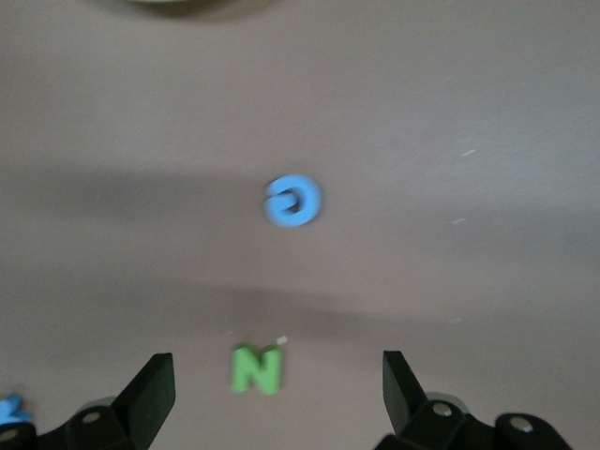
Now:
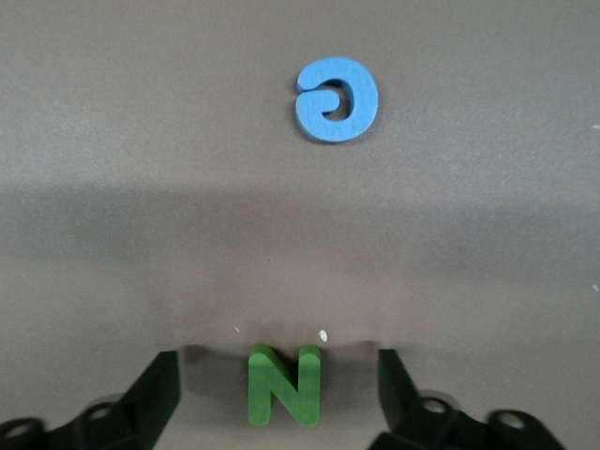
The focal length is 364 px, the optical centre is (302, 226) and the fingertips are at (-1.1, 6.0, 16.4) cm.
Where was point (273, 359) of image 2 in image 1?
[251, 352]
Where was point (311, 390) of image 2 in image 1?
[274, 372]
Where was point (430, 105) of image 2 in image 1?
[354, 203]
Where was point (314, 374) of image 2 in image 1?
[277, 363]
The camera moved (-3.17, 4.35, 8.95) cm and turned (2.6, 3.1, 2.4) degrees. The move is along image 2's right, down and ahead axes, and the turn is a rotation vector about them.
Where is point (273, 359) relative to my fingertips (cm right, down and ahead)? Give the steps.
Same point in image 1: (251, 352)
Lens distortion: small
Corrected for the turn = (251, 352) rotated by (-2.6, -3.1, -2.4) degrees = (236, 375)
Shift in x = 236 - 273 = -37 px
Pixels from centre = 236 - 302 = -66 px
Depth = (focal length · move right - pixels from centre · move ahead) / shift = (364 · (-3.17) - (-66) · 8.95) / (-37) = (-1153.88 - (-590.7)) / (-37) = -563.18 / (-37) = 15.2 cm
Right of the camera = (x - centre x) · depth / focal length = (273 - 302) · 15.2 / 364 = -1.2 cm
Down from the camera = (y - centre y) · depth / focal length = (359 - 226) · 15.2 / 364 = 5.6 cm
From the fingertips = (right, down, depth) - fingertips = (-1.2, 5.6, 15.2) - (-1.1, 6.0, 16.4) = (-0.1, -0.4, -1.2) cm
Would closing now pinch that exact spot? yes
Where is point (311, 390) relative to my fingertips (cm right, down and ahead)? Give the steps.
Same point in image 1: (274, 372)
Lens distortion: small
Corrected for the turn = (274, 372) rotated by (-2.6, -3.1, -2.4) degrees = (260, 394)
Shift in x = 260 - 311 = -51 px
Pixels from centre = 260 - 302 = -42 px
Depth = (focal length · move right - pixels from centre · move ahead) / shift = (364 · (-3.17) - (-42) · 8.95) / (-51) = (-1153.88 - (-375.9)) / (-51) = -777.98 / (-51) = 15.3 cm
Right of the camera = (x - centre x) · depth / focal length = (311 - 302) · 15.3 / 364 = 0.4 cm
Down from the camera = (y - centre y) · depth / focal length = (390 - 226) · 15.3 / 364 = 6.9 cm
From the fingertips = (right, down, depth) - fingertips = (0.4, 6.9, 15.3) - (-1.1, 6.0, 16.4) = (1.5, 0.9, -1.1) cm
Would closing now pinch that exact spot? yes
